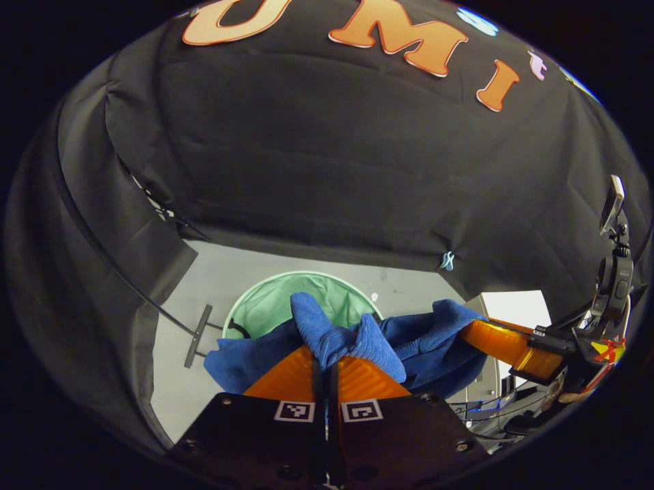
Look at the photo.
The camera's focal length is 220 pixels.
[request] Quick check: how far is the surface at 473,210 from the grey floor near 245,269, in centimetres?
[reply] Around 103.9 centimetres.
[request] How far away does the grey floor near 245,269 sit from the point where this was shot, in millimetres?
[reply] It's 944 millimetres away.
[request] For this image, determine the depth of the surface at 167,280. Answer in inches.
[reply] Estimated at 30.0 inches.
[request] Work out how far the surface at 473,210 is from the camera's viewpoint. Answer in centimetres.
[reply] I'd estimate 73.9 centimetres.
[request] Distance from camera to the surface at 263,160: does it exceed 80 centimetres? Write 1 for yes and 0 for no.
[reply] 0
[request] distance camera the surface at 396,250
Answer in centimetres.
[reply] I'd say 106.0 centimetres.
